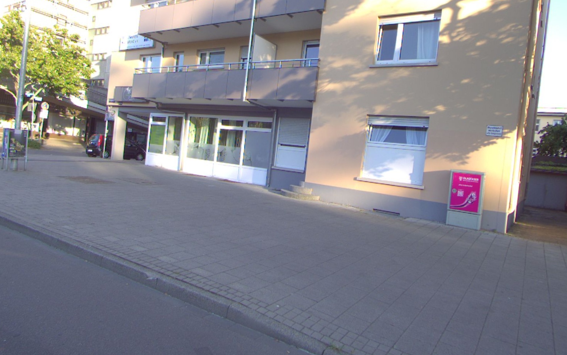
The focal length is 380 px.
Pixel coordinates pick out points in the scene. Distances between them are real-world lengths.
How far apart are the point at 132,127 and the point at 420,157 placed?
42.2 meters

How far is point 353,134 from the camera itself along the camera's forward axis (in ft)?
37.0

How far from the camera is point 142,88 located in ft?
54.9

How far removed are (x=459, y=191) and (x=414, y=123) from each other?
218 centimetres

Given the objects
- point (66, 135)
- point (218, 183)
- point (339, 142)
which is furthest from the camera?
point (66, 135)

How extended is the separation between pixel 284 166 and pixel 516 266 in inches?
360

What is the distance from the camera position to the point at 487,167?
9321 millimetres

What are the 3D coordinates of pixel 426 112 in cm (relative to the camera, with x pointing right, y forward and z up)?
(380, 1010, 166)

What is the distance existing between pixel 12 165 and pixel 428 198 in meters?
12.5

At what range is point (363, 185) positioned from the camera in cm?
1112

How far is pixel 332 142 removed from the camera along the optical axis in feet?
38.4

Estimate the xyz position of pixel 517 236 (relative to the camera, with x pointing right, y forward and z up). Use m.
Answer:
(5.62, 9.19, -1.36)

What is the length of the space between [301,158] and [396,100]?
4535 mm

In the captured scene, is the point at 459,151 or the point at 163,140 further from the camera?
the point at 163,140

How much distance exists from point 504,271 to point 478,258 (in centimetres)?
61

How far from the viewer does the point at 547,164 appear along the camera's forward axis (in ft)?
96.4

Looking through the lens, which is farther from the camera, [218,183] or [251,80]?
[218,183]

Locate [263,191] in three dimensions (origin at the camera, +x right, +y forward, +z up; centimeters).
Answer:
(-66, 1289, -46)

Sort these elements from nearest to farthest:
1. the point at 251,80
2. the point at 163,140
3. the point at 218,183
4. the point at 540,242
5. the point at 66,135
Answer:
the point at 540,242, the point at 251,80, the point at 218,183, the point at 163,140, the point at 66,135

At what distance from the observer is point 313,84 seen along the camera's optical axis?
39.1 ft

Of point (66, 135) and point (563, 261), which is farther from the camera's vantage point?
point (66, 135)

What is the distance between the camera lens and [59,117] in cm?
4733

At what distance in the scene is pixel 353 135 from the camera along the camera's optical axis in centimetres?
1129
